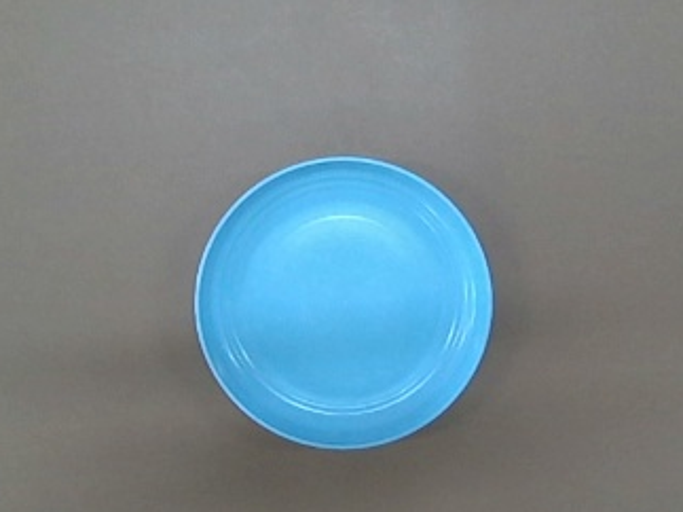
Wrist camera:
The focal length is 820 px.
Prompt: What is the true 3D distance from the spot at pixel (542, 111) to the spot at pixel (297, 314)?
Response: 0.216 meters

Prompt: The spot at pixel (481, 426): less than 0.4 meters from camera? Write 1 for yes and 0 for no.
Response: 0

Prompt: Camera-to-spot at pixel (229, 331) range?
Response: 0.554 meters

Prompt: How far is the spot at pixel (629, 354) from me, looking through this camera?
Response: 0.577 meters

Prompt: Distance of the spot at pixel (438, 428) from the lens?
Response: 0.580 meters

